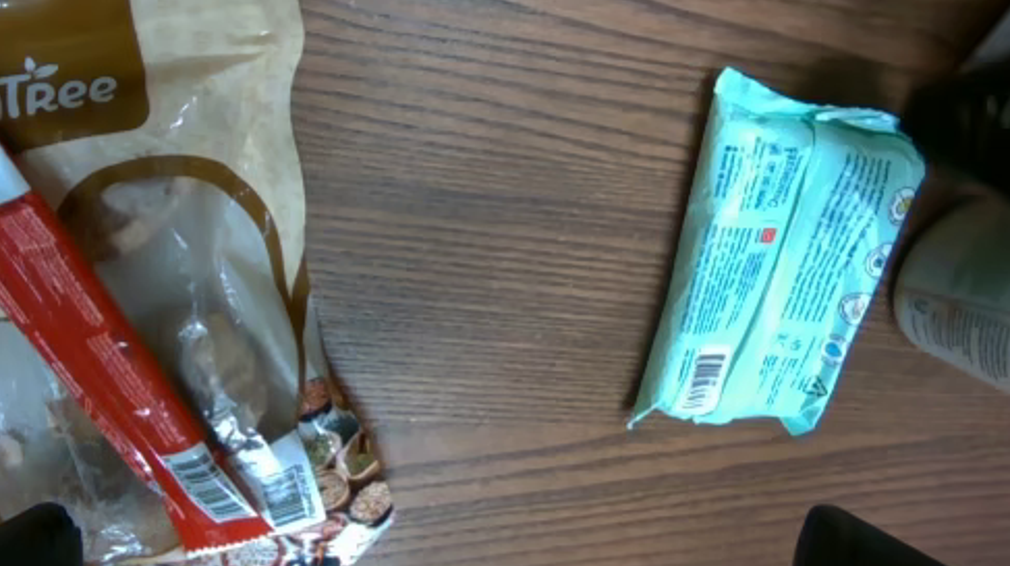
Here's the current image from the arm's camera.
Does the teal packet at 811,168 stretch wider than 6 in? (Y/N)
=> N
Give me the depth of the jar at 992,278. A rough figure will do.
=> ~9 in
How long is the teal packet at 811,168 at its longest point? A rough figure will do.
=> ~5 in
When you look at this picture and think about how far things are from the camera, which would you say is nearer, the teal packet at 811,168 or the snack bag at 117,34?
=> The snack bag
